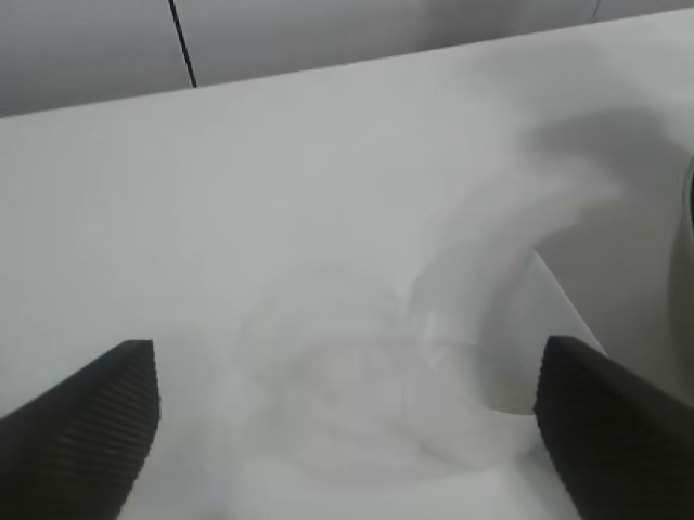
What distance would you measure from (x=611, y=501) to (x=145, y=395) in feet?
0.29

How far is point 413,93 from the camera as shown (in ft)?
1.36

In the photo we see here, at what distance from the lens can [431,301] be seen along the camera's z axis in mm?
294

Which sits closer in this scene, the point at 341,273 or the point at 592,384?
the point at 592,384

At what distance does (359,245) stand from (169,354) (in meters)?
0.12

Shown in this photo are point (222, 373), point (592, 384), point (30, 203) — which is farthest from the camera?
point (30, 203)

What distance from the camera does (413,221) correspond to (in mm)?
331

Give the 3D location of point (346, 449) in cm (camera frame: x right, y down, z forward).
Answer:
(-0.3, 8.9, 24.6)

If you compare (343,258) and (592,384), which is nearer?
(592,384)

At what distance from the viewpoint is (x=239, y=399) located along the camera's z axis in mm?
262

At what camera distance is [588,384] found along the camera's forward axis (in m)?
0.10

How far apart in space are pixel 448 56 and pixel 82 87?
31.2 centimetres

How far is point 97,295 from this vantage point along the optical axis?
301 millimetres

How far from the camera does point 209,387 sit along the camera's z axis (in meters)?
0.27

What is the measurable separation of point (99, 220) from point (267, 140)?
11.8cm

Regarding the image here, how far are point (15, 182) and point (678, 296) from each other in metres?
0.39

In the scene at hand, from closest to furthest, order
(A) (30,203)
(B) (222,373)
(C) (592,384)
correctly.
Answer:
(C) (592,384) < (B) (222,373) < (A) (30,203)

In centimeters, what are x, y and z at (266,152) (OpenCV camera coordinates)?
(-5.9, -6.3, 37.5)

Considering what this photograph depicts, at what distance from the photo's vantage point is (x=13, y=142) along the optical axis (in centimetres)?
38.5

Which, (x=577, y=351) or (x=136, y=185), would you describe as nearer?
(x=577, y=351)

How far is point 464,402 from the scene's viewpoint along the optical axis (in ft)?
0.85

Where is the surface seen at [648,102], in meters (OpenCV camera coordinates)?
(0.208, -0.101, 0.399)

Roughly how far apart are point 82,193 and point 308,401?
0.667ft
